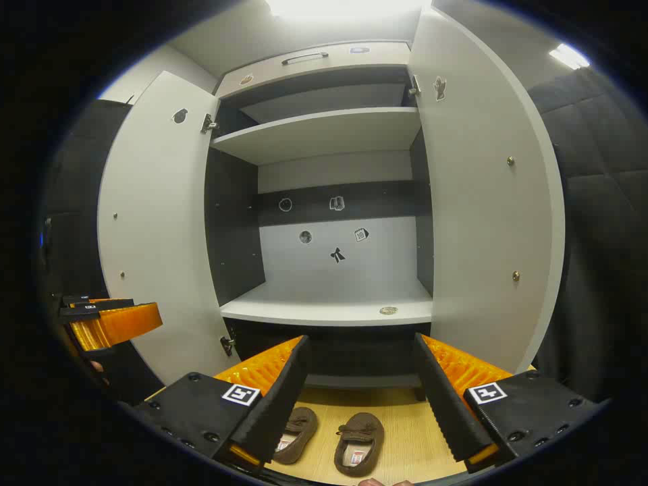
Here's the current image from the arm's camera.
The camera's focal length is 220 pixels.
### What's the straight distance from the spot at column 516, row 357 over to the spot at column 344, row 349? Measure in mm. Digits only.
483

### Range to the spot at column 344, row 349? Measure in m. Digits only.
0.509

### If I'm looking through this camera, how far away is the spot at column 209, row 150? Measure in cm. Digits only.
41.4

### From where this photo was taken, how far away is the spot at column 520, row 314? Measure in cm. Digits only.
10.0

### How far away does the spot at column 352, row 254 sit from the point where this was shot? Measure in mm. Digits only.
638

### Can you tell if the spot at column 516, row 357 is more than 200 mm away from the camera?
nope

